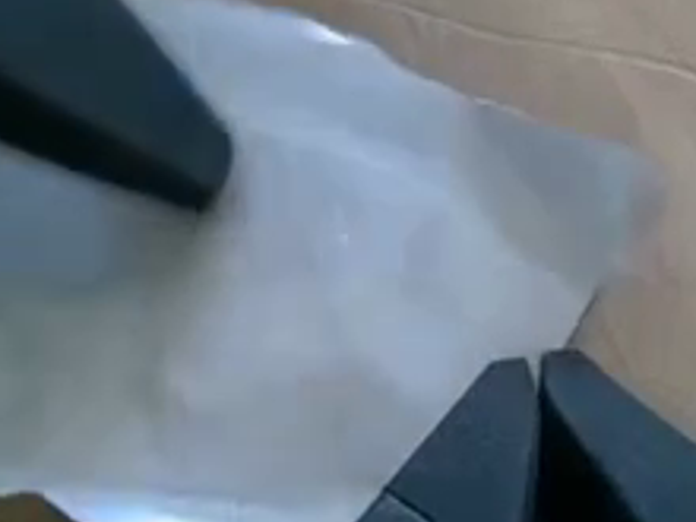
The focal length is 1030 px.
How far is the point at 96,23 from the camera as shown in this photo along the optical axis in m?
0.10

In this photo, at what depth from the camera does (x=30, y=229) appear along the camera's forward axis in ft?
0.39

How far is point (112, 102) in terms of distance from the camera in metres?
0.10

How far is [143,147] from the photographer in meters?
0.11

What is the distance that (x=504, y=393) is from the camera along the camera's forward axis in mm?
91
